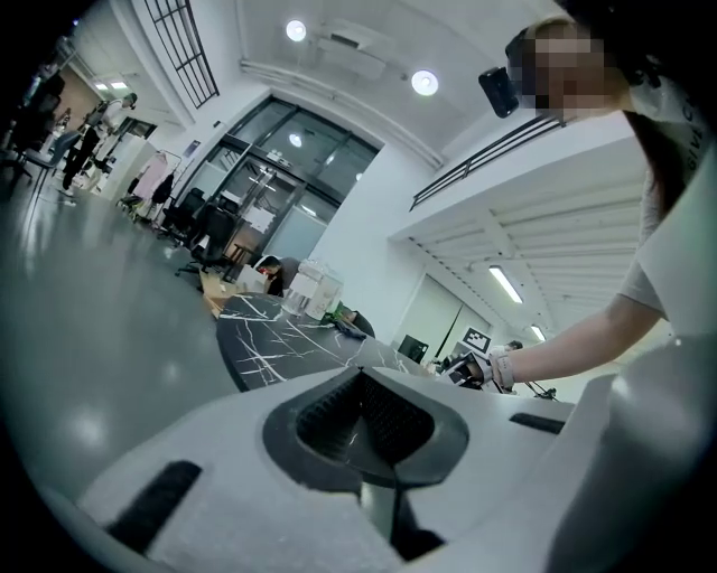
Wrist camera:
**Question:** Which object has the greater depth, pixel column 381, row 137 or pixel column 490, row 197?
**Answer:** Pixel column 381, row 137.

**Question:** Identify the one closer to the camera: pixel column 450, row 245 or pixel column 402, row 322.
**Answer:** The closer one is pixel column 450, row 245.

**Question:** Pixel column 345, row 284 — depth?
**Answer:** Approximately 3.36 m.

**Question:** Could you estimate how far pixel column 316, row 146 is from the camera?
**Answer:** Its depth is about 3.36 m.

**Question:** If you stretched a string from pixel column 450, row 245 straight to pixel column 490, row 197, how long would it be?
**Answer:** I get 1.71 m.

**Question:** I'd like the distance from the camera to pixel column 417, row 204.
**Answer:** Looks like 3.40 m.

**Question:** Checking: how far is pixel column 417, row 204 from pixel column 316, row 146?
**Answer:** ~2.82 m

